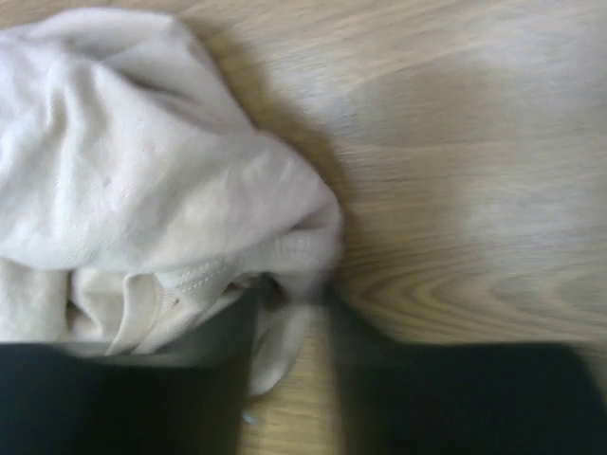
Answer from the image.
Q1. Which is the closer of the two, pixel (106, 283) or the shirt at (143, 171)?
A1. The shirt at (143, 171).

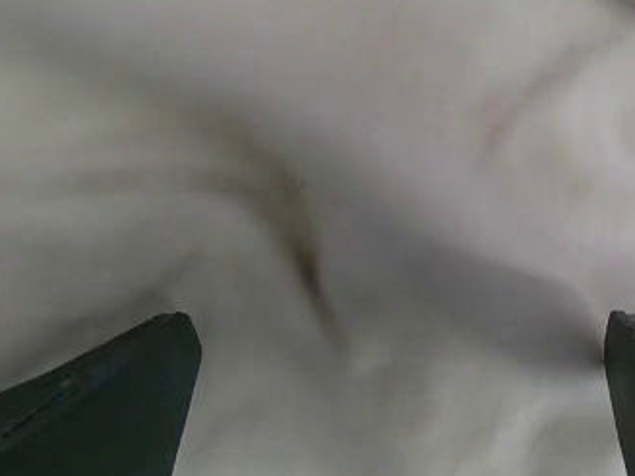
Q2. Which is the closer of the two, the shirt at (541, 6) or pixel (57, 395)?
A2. Pixel (57, 395).

